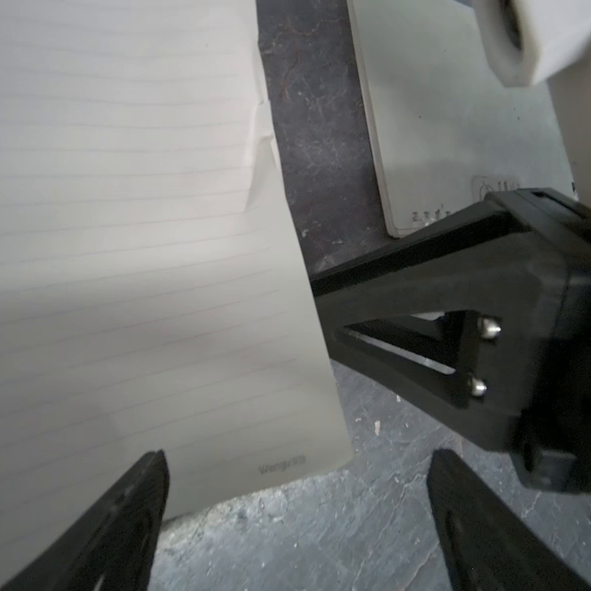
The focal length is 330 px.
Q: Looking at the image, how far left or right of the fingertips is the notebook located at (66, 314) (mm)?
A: Left by 74 millimetres.
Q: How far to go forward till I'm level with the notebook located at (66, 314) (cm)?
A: Around 3.1 centimetres.
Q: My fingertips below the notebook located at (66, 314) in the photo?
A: Yes.
